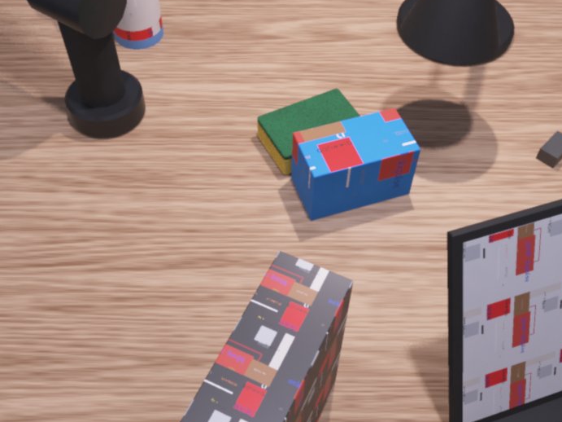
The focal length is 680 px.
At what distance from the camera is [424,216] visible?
76.8 centimetres

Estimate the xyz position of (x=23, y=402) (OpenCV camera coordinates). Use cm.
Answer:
(-23.9, 17.8, 63.5)

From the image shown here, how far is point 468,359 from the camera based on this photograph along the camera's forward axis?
568mm

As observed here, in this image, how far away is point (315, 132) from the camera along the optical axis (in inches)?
29.10

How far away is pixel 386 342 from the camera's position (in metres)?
0.67

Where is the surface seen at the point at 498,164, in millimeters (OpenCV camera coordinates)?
(261, -55, 815)

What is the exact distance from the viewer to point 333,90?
2.759 feet

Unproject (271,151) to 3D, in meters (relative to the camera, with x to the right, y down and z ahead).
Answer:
(-0.012, -0.071, 0.810)

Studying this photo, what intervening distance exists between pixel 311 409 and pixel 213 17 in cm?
62.6

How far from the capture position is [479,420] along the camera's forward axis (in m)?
0.61

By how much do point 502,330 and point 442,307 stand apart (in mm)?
135

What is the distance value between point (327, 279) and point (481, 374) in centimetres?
18.6

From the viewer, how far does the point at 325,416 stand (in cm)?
62.8

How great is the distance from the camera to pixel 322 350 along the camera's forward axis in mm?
476

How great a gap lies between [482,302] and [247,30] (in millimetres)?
569

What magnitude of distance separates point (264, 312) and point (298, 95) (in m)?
0.46

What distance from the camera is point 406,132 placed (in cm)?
74.0
